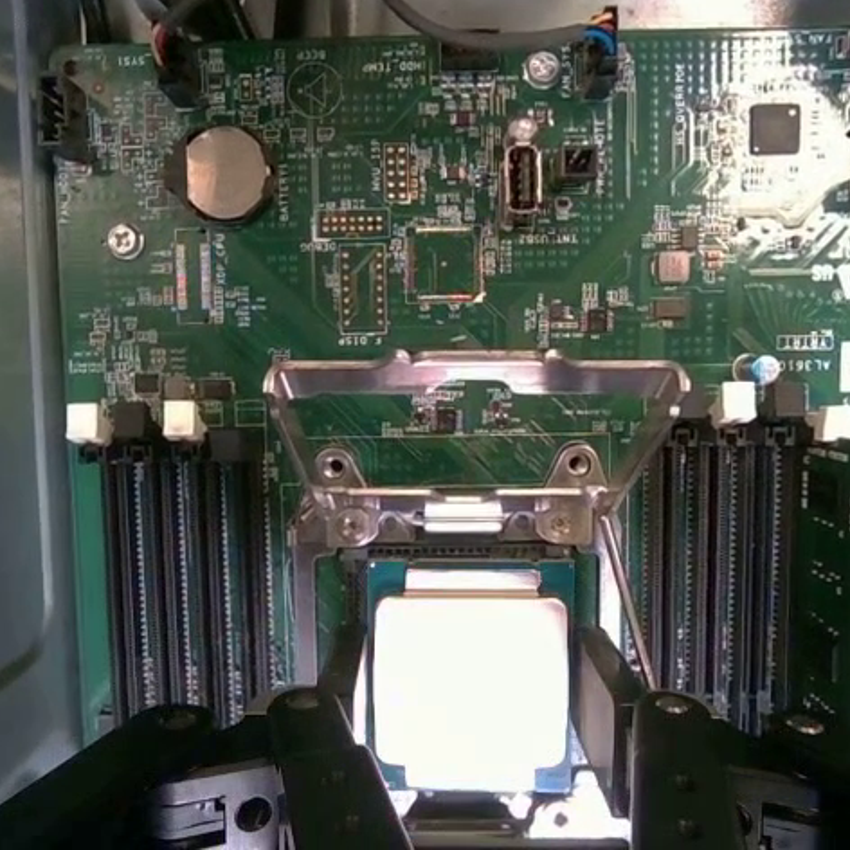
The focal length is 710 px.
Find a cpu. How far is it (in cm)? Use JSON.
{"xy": [469, 694], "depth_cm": 14.1}
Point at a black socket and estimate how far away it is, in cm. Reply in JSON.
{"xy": [451, 551], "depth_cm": 16.0}
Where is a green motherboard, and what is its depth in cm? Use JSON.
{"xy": [380, 256], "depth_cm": 16.2}
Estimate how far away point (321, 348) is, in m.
0.164
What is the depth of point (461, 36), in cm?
13.1
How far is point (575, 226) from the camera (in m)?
0.160
